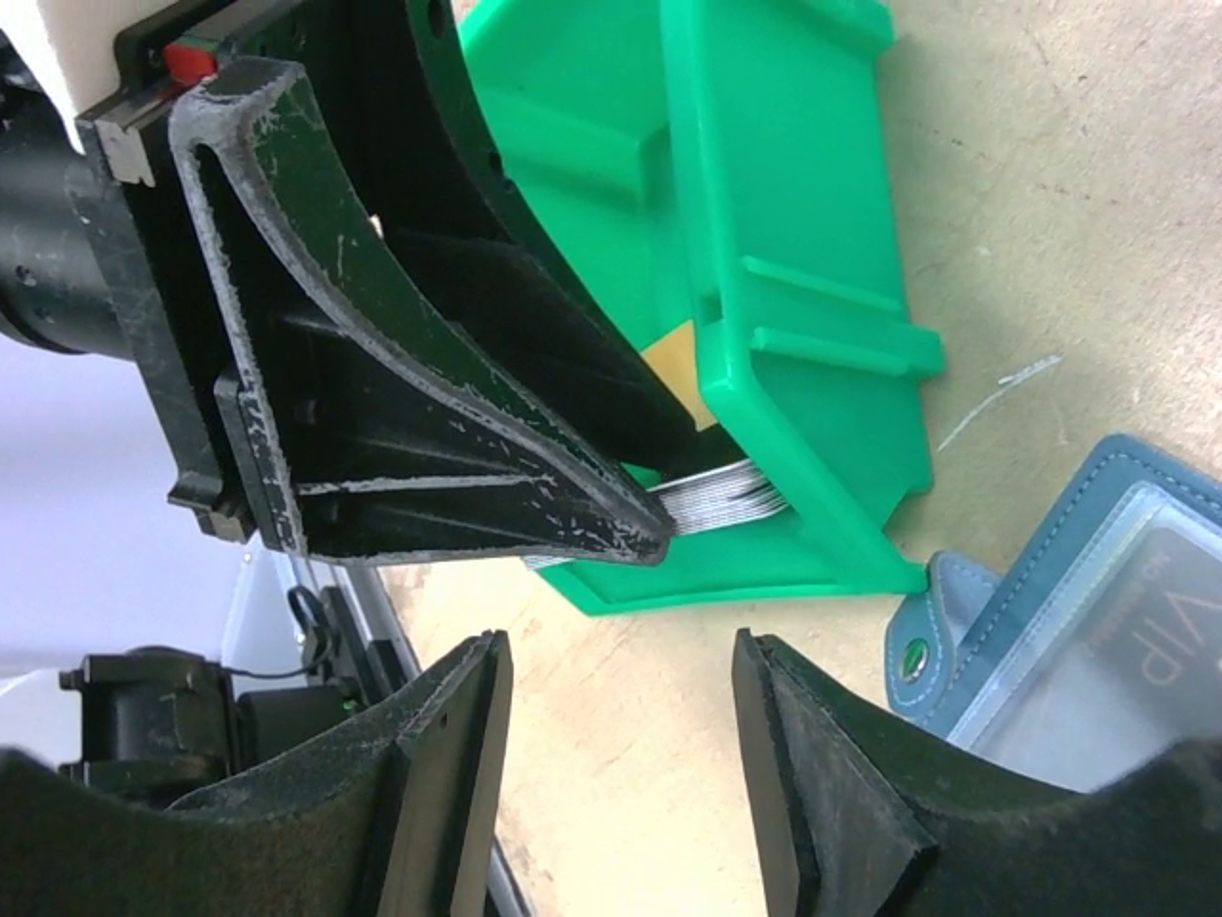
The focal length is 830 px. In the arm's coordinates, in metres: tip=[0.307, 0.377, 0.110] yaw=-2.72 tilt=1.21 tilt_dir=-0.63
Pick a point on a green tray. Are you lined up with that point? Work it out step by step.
Green tray: at (682, 109)
Going straight down, the gripper lands at: (918, 608)
Gap right in the image ≈ 0.002 m
Gap up in the image ≈ 0.102 m
Image right, in the arm's axes = (cos(yaw), sin(yaw)) = (cos(-2.72), sin(-2.72)) = (-0.912, -0.409)
Image up, in the arm's axes = (-sin(yaw), cos(yaw)) = (0.409, -0.912)
Move = gap right × image right + gap up × image up = 0.002 × (-0.912, -0.409) + 0.102 × (0.409, -0.912) = (0.040, -0.094) m
New position = tip + move = (0.307, 0.377) + (0.040, -0.094) = (0.347, 0.283) m
Distance to move = √(0.040² + (-0.094)²) = 0.102 m
Lined up (within 0.02 m)? 0.102 ≥ 0.02, so no
